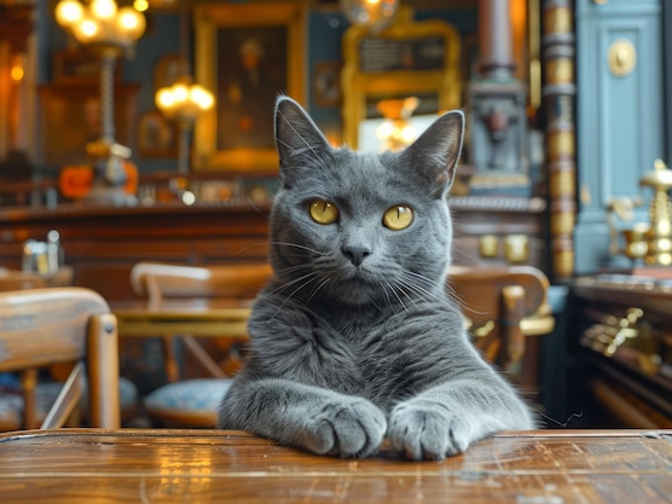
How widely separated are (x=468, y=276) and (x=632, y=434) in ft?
2.48

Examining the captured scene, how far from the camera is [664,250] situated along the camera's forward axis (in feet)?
8.03

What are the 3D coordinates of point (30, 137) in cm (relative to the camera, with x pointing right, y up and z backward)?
(-360, 135, -826)

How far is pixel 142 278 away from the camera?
224 cm

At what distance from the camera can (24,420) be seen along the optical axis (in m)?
1.21

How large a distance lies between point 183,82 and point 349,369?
264 inches

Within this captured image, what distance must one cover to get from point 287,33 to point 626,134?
5.86 m

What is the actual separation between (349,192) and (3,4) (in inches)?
339

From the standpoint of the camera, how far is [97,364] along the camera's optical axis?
105cm

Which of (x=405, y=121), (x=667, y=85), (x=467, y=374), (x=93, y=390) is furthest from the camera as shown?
(x=405, y=121)

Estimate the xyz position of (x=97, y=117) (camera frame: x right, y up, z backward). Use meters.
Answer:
(-2.88, 1.62, -8.44)

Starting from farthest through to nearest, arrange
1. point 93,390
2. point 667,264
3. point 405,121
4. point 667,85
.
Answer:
point 405,121 → point 667,85 → point 667,264 → point 93,390

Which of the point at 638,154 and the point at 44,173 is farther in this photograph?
the point at 44,173

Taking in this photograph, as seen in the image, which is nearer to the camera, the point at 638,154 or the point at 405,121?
the point at 638,154

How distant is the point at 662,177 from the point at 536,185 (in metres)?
1.08

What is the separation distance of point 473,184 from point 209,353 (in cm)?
146

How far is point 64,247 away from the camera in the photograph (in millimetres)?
3508

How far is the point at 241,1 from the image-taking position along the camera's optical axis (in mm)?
8168

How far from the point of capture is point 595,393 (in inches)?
103

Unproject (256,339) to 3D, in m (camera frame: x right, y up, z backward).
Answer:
(-0.10, -0.11, -0.87)

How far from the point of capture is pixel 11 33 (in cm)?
818

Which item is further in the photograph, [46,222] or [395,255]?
[46,222]

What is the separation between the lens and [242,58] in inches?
321
